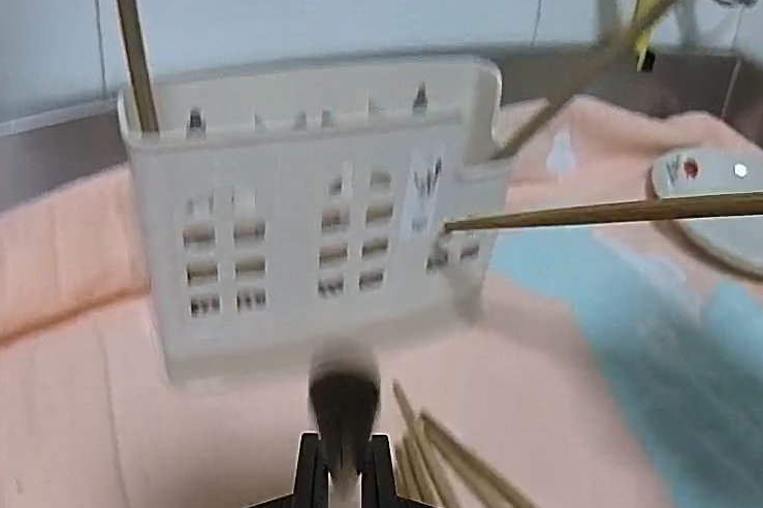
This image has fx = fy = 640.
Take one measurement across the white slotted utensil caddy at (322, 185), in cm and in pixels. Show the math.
Actual size ≈ 14.0 cm
Edge pixels: (305, 65), (344, 335)
Size in pixels = √((344 - 305)² + (335 - 65)²) = 273 px
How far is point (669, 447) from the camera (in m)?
0.308
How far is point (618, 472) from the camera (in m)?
0.295
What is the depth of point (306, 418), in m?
0.314
